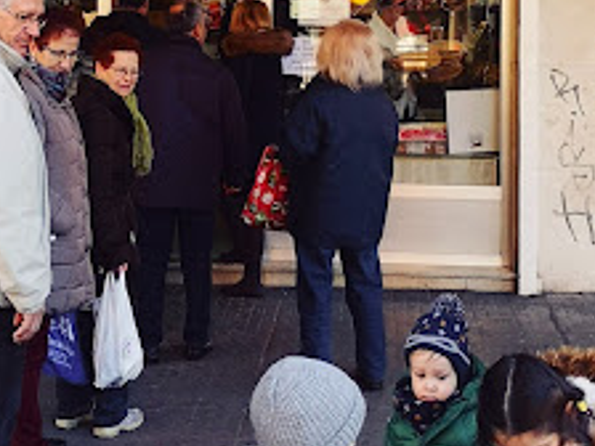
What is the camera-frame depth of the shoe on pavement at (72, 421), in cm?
650.0
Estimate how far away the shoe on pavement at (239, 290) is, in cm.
910.2
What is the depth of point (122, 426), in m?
6.426
